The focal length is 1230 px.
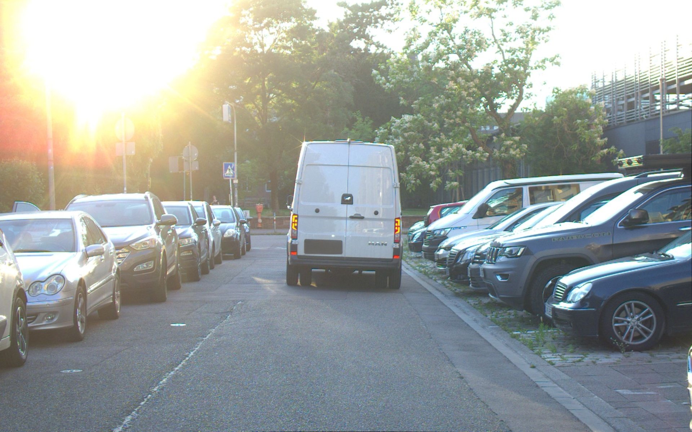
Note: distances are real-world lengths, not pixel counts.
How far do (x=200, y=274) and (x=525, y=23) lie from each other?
3954cm

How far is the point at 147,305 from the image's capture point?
18.3 meters

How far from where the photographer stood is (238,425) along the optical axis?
326 inches

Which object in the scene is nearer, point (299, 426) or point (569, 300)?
point (299, 426)

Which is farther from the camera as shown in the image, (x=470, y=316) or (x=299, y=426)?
(x=470, y=316)

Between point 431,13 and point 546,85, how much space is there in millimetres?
7576

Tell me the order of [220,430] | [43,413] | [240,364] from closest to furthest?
[220,430]
[43,413]
[240,364]

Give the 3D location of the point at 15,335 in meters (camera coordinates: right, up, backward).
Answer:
(-2.82, -1.06, -10.61)

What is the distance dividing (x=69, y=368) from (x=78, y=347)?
5.53 ft

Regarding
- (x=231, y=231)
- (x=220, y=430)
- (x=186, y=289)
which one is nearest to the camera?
(x=220, y=430)

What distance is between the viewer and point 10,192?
32.2 metres

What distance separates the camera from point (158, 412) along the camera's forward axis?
8.80 m

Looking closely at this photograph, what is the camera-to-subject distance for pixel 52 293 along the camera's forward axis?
510 inches

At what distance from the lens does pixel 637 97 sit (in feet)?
241

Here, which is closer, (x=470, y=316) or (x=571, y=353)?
(x=571, y=353)

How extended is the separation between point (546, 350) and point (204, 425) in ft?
19.0

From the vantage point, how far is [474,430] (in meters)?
8.18

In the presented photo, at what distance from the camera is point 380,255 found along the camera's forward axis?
20789 mm

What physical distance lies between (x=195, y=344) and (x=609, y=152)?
6054cm

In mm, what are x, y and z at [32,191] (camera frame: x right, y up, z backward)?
(-8121, 531, -32233)

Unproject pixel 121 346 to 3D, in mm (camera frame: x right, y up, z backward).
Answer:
(-2320, -1399, -12886)

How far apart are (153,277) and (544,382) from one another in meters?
8.44

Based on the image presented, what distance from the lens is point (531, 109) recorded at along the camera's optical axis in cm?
6420
